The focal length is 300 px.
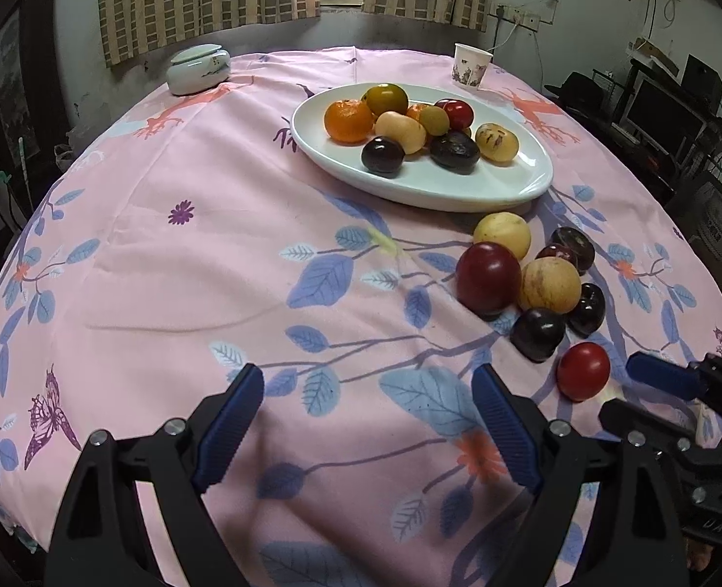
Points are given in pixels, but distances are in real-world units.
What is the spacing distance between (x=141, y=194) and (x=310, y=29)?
1077 millimetres

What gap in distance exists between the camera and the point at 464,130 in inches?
9.71

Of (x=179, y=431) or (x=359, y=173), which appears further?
(x=359, y=173)

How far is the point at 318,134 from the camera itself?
255 millimetres

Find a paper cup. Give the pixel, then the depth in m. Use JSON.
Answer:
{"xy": [470, 65], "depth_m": 0.392}

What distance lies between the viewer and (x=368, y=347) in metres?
0.150

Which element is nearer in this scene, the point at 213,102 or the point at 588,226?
the point at 588,226

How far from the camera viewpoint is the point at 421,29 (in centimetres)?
81.8

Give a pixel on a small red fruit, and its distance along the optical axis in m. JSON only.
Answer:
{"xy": [583, 370], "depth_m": 0.120}

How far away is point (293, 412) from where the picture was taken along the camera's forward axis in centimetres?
12.9

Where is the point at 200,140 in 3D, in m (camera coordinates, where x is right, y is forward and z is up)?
(-0.189, 0.281, 0.177)

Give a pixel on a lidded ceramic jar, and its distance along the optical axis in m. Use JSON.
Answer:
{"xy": [197, 67], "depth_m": 0.375}

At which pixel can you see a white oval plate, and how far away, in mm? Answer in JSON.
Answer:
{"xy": [416, 194], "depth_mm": 181}

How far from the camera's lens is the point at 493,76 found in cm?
51.2

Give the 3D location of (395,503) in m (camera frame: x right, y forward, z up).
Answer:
(0.013, 0.099, -0.085)

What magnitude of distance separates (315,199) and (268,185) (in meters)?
0.049

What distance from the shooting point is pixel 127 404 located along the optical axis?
119 mm

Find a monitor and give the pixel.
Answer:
[660,111]

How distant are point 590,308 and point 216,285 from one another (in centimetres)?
23.4

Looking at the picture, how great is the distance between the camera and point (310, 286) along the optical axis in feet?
0.564

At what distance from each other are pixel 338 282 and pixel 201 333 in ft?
0.279

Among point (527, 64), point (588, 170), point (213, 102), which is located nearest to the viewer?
point (588, 170)
